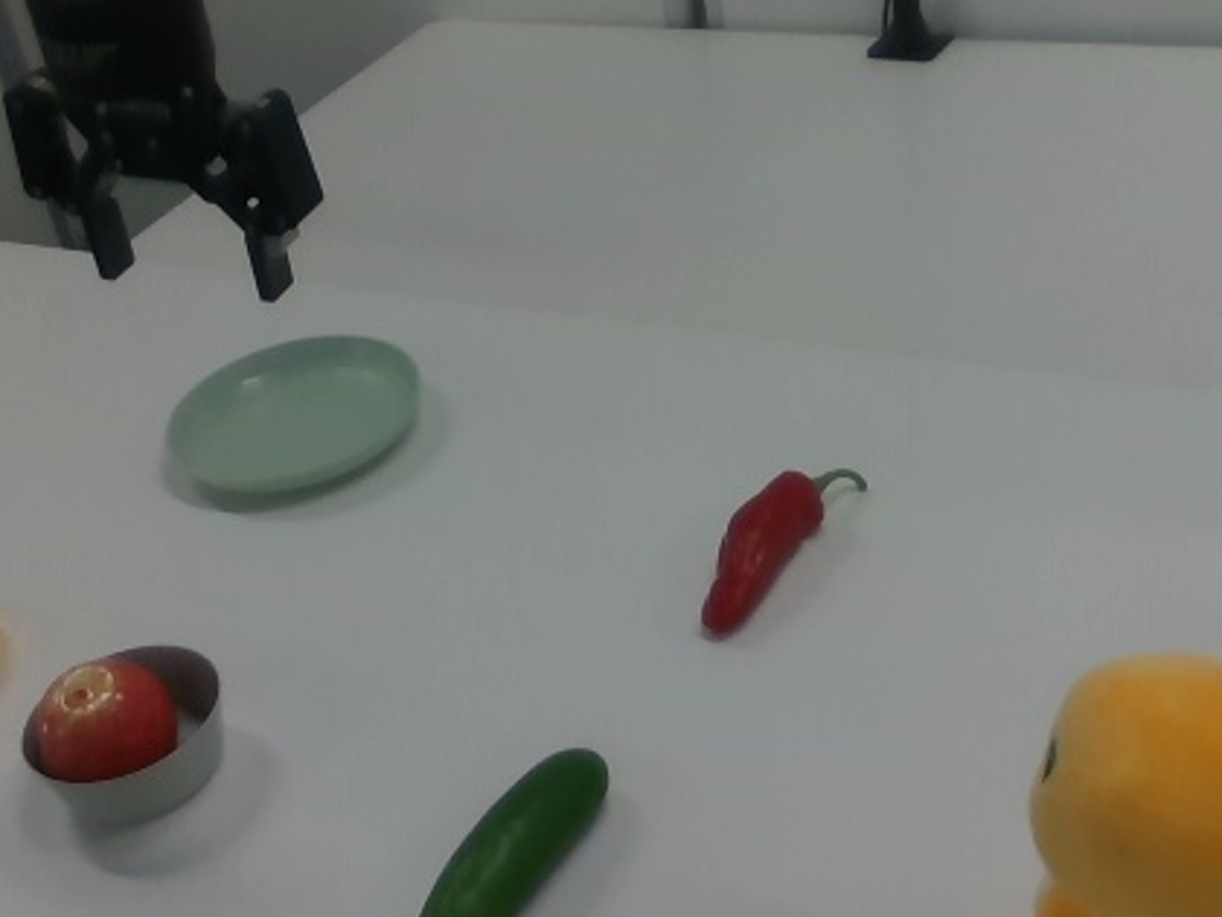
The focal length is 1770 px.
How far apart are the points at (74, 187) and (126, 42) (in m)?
0.113
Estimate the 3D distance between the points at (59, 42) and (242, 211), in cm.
11.0
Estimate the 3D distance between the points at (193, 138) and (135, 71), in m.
0.046
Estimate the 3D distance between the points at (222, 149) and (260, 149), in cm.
4.9
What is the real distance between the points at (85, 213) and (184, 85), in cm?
10.9
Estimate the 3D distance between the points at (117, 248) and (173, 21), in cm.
15.4
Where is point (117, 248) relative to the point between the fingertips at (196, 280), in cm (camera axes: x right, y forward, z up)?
-4.1, 0.6, 1.7
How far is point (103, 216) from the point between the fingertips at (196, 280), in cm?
5.4
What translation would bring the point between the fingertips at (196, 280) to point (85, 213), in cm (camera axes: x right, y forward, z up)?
-4.9, -1.8, 3.1
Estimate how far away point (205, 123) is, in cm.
80.4
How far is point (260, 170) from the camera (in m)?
0.807
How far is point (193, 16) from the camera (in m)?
0.788
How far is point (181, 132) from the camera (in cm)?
81.1
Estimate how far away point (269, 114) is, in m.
0.800
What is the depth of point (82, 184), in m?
0.844
